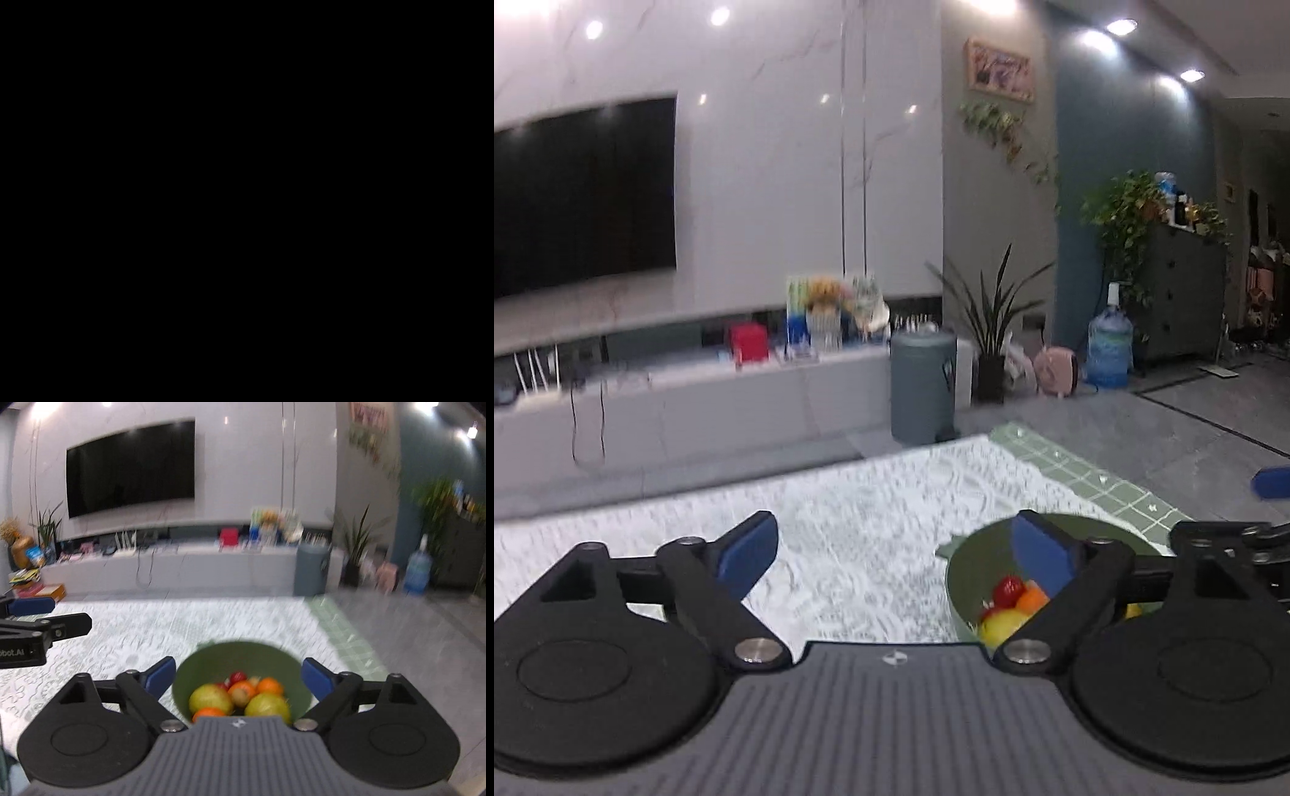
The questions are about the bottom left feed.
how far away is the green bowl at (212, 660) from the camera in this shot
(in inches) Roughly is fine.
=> around 15 in
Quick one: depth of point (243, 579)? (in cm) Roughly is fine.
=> around 177 cm
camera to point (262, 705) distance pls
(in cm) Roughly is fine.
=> around 29 cm
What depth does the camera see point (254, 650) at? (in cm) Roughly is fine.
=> around 39 cm
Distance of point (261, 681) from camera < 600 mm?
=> yes
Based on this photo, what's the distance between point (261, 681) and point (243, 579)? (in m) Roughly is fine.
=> around 1.45 m
